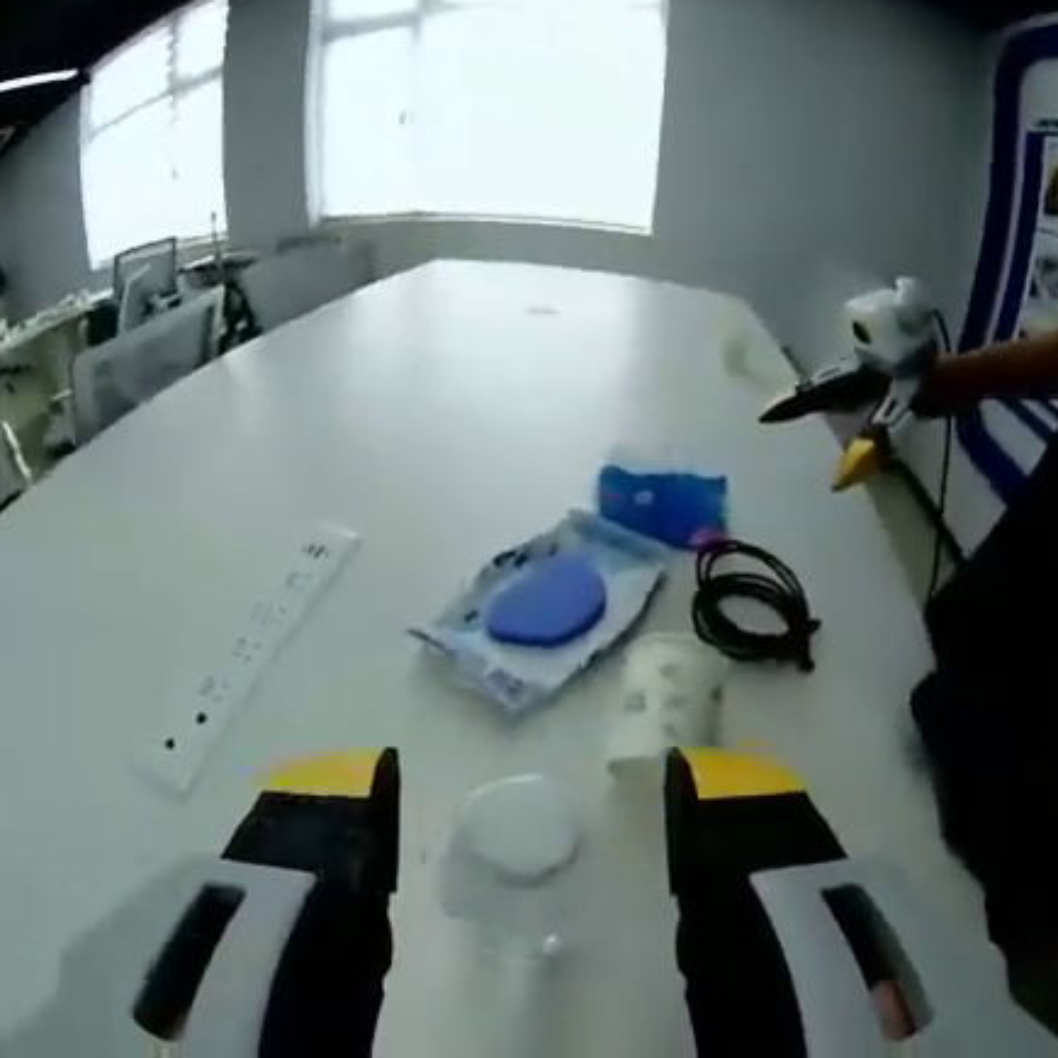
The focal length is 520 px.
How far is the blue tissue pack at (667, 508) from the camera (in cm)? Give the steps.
Physical span ≈ 13.0 cm
Endpoints: (597, 502), (725, 514)
Span in pixels = √((725 - 597)² + (514 - 502)²) = 129 px
Distance = focal length × physical span / span in pixels = 520 × 13.0 / 129 = 52.4 cm
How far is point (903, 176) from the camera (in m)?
1.539
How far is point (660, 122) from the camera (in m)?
1.747
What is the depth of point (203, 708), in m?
0.315
